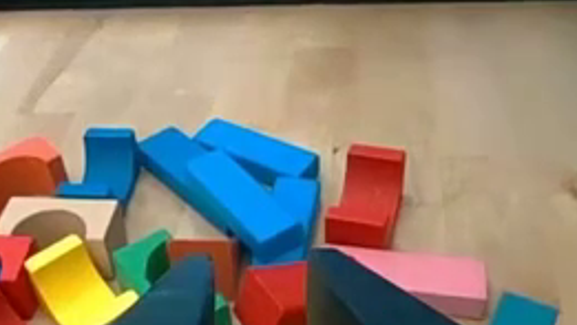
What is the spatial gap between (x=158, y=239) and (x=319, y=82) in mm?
203

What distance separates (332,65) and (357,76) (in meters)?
0.024

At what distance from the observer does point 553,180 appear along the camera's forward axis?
41.4 centimetres

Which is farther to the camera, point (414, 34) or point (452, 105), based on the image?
point (414, 34)

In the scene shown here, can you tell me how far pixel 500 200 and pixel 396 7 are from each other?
231 mm

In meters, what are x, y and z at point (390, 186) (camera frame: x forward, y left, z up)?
(0.388, -0.052, -0.013)

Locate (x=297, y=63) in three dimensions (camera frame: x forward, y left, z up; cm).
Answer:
(52.2, -0.5, 7.1)

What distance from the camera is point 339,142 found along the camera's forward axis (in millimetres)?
448

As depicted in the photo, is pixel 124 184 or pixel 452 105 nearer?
pixel 124 184

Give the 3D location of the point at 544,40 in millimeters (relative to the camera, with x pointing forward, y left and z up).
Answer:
(530, -177, 85)

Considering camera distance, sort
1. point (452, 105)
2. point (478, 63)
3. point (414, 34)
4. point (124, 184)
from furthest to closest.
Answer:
point (414, 34), point (478, 63), point (452, 105), point (124, 184)

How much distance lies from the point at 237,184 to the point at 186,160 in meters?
0.054

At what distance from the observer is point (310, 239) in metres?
0.374

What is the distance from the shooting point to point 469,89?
48.7 centimetres

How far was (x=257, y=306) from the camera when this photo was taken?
1.015ft

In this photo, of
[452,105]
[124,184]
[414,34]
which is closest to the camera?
[124,184]

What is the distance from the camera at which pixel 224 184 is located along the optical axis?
14.73 inches

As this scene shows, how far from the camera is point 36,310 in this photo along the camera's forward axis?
1.114 ft

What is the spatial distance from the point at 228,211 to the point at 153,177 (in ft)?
0.276

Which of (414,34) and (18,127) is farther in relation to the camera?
(414,34)

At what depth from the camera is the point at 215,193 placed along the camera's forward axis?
0.369 meters

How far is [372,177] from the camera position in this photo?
391 millimetres

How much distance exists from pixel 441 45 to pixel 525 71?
0.063 metres
